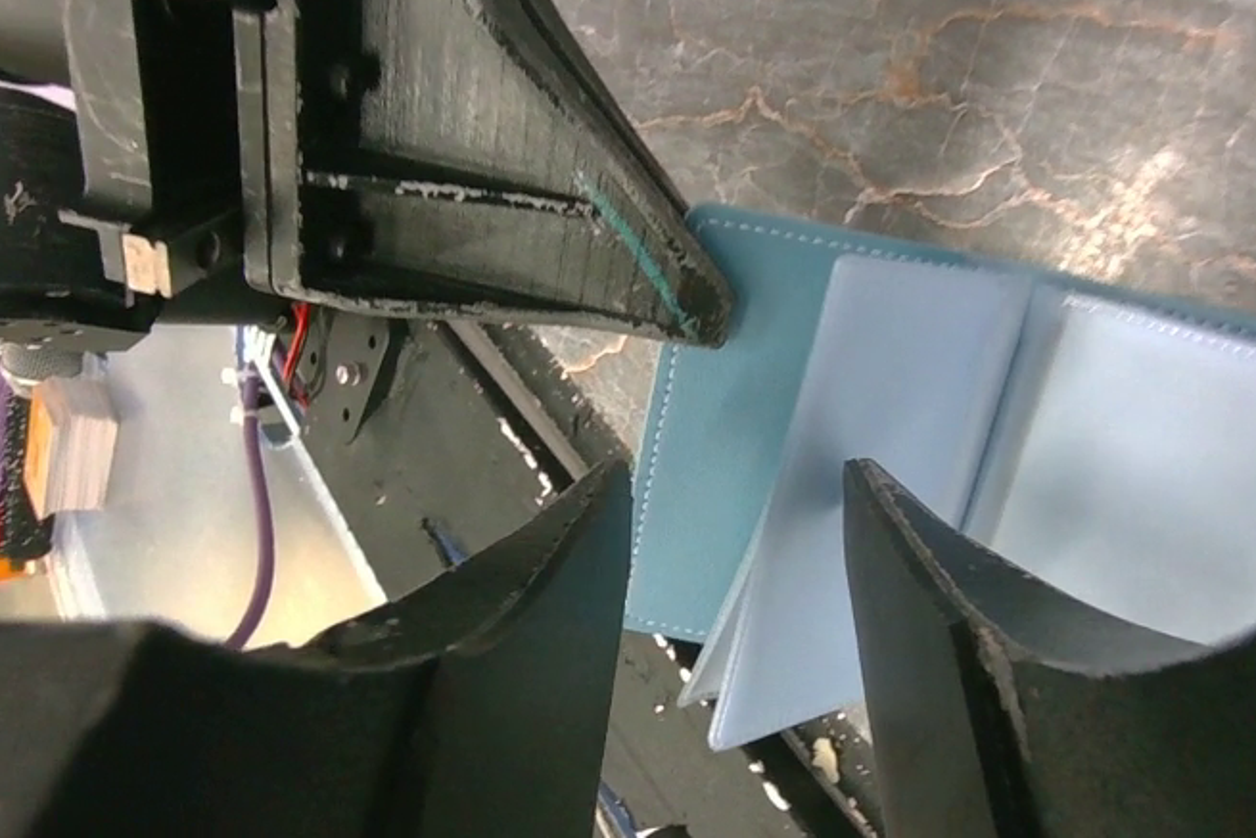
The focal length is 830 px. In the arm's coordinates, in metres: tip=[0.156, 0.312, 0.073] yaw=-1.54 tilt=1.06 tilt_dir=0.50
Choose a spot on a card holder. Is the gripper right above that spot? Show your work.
Card holder: at (741, 417)
Going straight down, the gripper lands at: (806, 466)
Gap right in the image ≈ -0.016 m
Gap up in the image ≈ 0.009 m
Image right, in the arm's axes = (cos(yaw), sin(yaw)) = (cos(-1.54), sin(-1.54)) = (0.031, -1.000)
Image up, in the arm's axes = (-sin(yaw), cos(yaw)) = (1.000, 0.031)
Move = gap right × image right + gap up × image up = -0.016 × (0.031, -1.000) + 0.009 × (1.000, 0.031) = (0.009, 0.016) m
New position = tip + move = (0.156, 0.312) + (0.009, 0.016) = (0.165, 0.328) m
Distance to move = √(0.009² + 0.016²) = 0.018 m
Lined up (within 0.02 m)? 0.018 < 0.02, so yes
